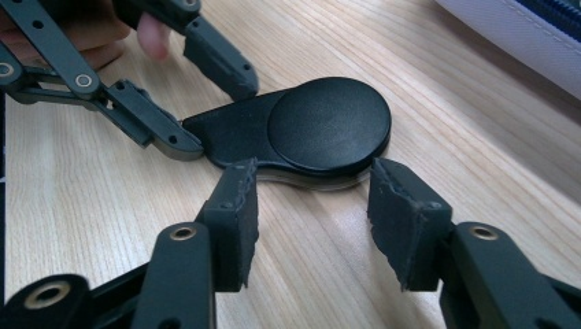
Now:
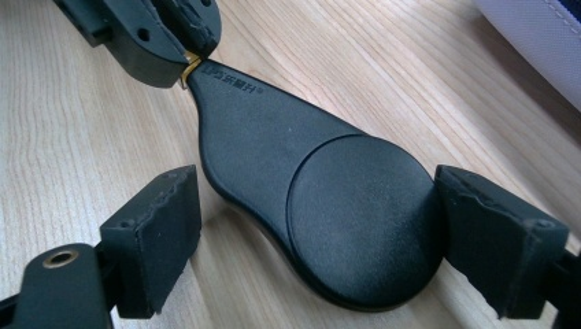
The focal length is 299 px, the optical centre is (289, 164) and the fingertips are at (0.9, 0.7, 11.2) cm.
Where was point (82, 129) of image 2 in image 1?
[109, 150]
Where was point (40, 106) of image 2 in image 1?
[76, 137]
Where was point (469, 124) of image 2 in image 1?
[434, 95]
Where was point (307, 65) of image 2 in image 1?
[287, 70]
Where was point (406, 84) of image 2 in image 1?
[374, 71]
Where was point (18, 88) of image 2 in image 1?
[59, 126]
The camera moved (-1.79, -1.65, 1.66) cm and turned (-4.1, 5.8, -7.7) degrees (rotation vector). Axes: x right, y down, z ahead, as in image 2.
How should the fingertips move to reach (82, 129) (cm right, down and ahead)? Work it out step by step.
Same point in image 1: (109, 150)
Lens distortion: small
Corrected for the turn = (109, 150) rotated by (4.1, -5.8, 7.7) degrees = (68, 99)
Shift in y = 99 - 129 = -30 px
Pixels from centre = 99 - 164 = -65 px
Depth = (focal length * move down - pixels from centre * move ahead) / shift = (299 * (-1.65) - (-65) * 1.66) / (-30) = (-493.35 - (-107.9)) / (-30) = -385.45 / (-30) = 12.8 cm
Right of the camera = (x - centre x) * depth / focal length = (82 - 289) * 12.8 / 299 = -8.9 cm
Down from the camera = (y - centre y) * depth / focal length = (129 - 164) * 12.8 / 299 = -1.5 cm
From the fingertips = (right, down, depth) - fingertips = (-8.9, -1.5, 12.8) - (0.9, 0.7, 11.2) = (-9.8, -2.2, 1.6) cm
Would the fingertips close on that exact spot? no
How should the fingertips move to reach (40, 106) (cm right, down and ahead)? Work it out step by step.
Same point in image 1: (76, 137)
Lens distortion: small
Corrected for the turn = (76, 137) rotated by (4.1, -5.8, 7.7) degrees = (31, 79)
Shift in y = 79 - 106 = -27 px
Pixels from centre = 79 - 164 = -85 px
Depth = (focal length * move down - pixels from centre * move ahead) / shift = (299 * (-1.65) - (-85) * 1.66) / (-27) = (-493.35 - (-141.1)) / (-27) = -352.25 / (-27) = 13.0 cm
Right of the camera: about -11.0 cm
Down from the camera: about -2.6 cm
From the fingertips = (right, down, depth) - fingertips = (-11.0, -2.6, 13.0) - (0.9, 0.7, 11.2) = (-11.9, -3.3, 1.8) cm
Would the fingertips close on that exact spot? no
